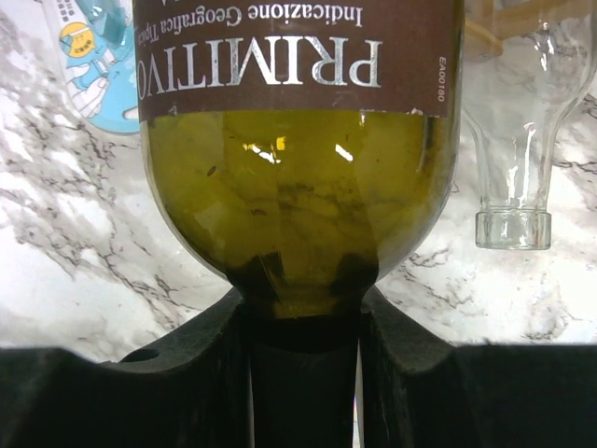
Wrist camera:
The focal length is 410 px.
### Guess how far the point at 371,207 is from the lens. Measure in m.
0.089 m.

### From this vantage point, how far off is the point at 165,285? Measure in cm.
26.5 cm.

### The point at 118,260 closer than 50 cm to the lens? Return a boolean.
True

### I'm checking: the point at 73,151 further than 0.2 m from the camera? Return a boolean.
True

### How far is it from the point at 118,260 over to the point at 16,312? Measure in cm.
8.2 cm.

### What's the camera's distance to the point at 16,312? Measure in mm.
282 mm.

